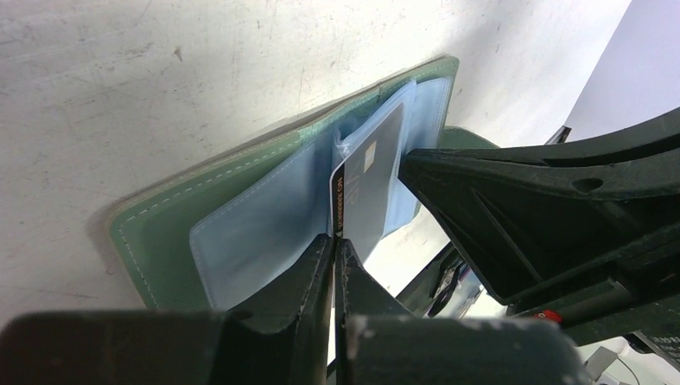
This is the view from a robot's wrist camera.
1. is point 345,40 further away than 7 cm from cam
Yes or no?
Yes.
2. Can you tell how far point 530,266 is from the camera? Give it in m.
0.156 m.
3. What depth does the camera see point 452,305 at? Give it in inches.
23.2 in.
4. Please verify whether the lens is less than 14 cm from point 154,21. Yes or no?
Yes.
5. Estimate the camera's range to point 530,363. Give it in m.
0.029 m.
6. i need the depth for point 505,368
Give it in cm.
2.9 cm.
